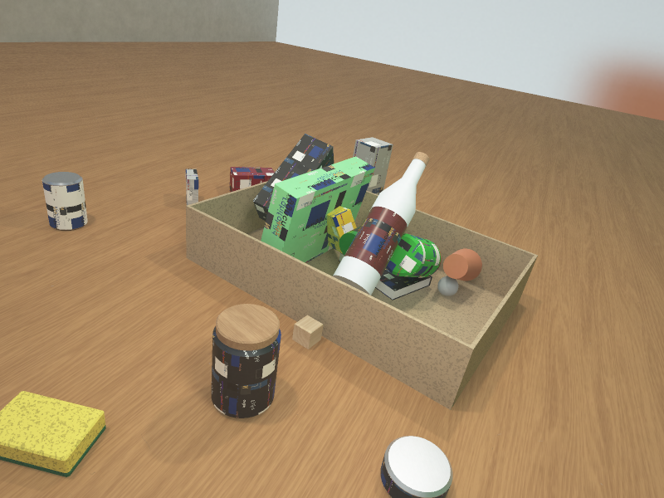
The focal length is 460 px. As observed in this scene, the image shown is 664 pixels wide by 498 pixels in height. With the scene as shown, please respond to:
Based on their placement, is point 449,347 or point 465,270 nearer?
point 449,347

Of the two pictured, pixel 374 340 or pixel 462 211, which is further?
pixel 462 211

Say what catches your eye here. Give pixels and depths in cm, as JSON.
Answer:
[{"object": "block", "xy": [307, 332], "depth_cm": 75.2}, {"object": "can", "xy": [415, 469], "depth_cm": 55.2}, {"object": "box", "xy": [312, 206], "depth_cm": 86.9}]

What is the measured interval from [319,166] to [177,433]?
0.585 m

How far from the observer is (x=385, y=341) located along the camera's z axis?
2.368ft

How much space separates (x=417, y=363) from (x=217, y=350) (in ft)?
1.002

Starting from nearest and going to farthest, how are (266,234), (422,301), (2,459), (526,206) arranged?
(2,459)
(266,234)
(422,301)
(526,206)

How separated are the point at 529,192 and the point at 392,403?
128.1 cm

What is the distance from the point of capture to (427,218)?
105.0 cm

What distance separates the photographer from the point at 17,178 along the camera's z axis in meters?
1.177

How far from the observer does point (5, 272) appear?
82.9 centimetres

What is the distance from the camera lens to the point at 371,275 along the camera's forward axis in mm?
786

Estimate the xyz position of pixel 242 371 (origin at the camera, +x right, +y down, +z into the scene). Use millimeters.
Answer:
(-113, 155, 576)

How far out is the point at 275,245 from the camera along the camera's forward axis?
874 mm

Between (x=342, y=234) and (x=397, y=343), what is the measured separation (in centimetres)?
28.9

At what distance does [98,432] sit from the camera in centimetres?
56.1

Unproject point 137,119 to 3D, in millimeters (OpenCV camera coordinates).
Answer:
(-770, -514, 1806)

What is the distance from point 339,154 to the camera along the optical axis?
1.777 metres
